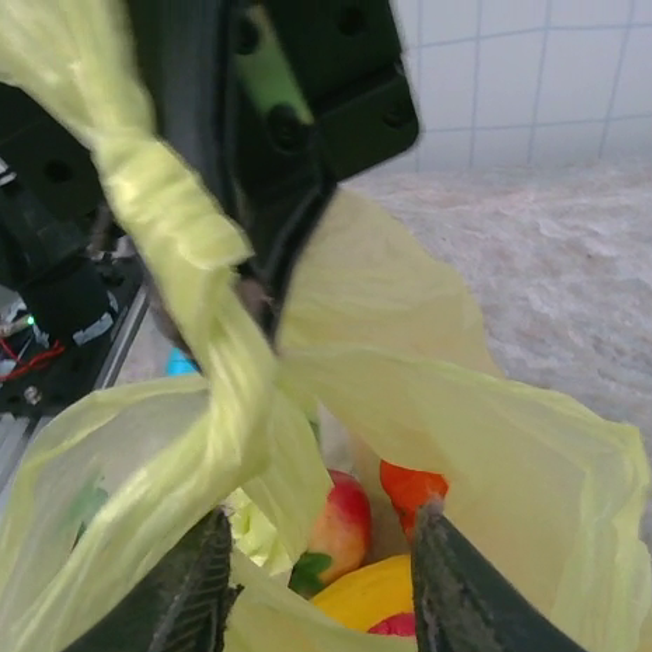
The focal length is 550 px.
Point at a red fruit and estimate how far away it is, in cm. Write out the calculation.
Location: (341, 532)
Edge pixels: (320, 589), (358, 482)
Span in pixels = √((358 - 320)² + (589 - 482)²) = 114 px
True span ≈ 5.5 cm
Distance from the camera = focal length · true span / span in pixels = 550 · 5.5 / 114 = 26.5 cm
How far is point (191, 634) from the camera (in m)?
0.070
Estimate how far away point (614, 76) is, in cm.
60.8
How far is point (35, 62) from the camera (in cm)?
8.5
